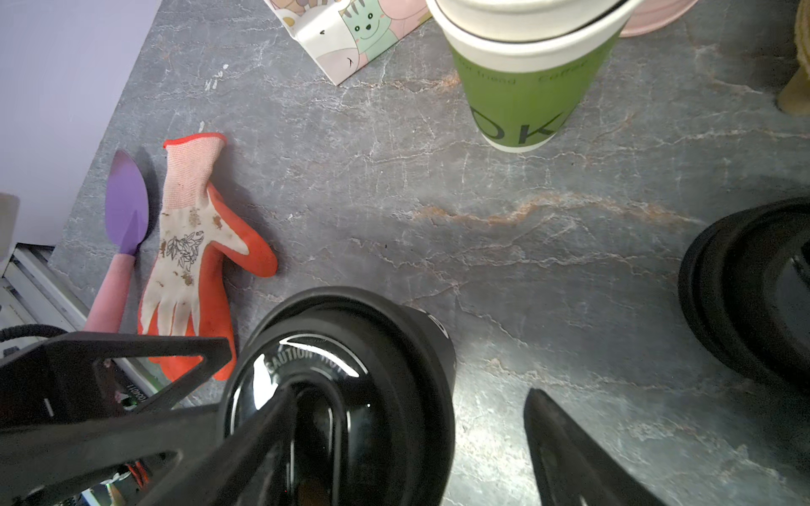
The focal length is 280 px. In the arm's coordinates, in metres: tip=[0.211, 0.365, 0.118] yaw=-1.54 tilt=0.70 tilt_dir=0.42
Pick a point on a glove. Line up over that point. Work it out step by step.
Glove: pixel (184, 302)
Where the gripper would land: (408, 408)
Offset right in the picture ≈ -0.235 m
Offset up in the picture ≈ 0.028 m
Picture right, in the arm's axes = (cos(yaw), sin(yaw)) = (cos(-1.54), sin(-1.54)) = (0.031, -1.000)
Picture up, in the arm's axes = (-sin(yaw), cos(yaw)) = (1.000, 0.031)
Move = offset right × picture right + offset up × picture up = -0.235 × (0.031, -1.000) + 0.028 × (1.000, 0.031) = (0.021, 0.236) m
Target = tip + move = (0.211, 0.365) + (0.021, 0.236) = (0.232, 0.601) m
Length of the move = √(0.021² + 0.236²) = 0.237 m
Lined up to begin with (within 0.02 m)? 0.237 ≥ 0.02, so no
